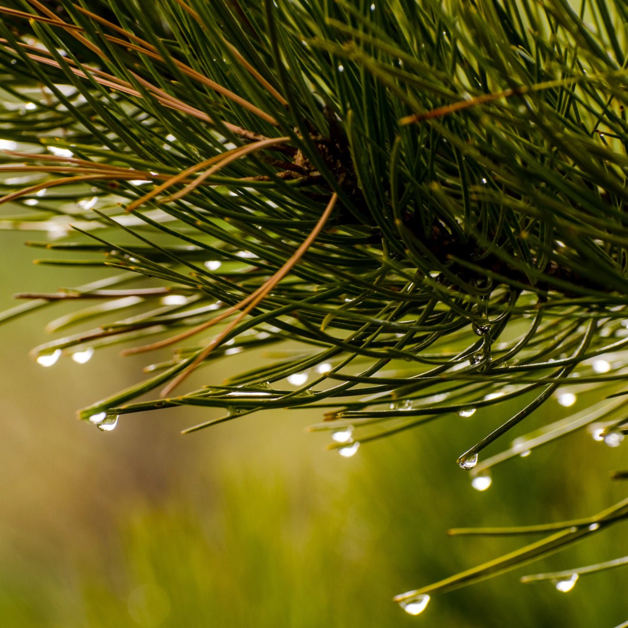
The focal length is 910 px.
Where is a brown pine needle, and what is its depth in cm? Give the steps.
Position in the image: (255, 297)
Opposite edges: (164, 395), (336, 194)
Size in pixels = √((336 − 164)² + (395 − 194)²) = 265 px
Real size ≈ 6.5 cm
Depth = focal length × real size / size in pixels = 910 × 6.5 / 265 = 22.3 cm
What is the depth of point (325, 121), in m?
0.26
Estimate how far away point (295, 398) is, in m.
0.25
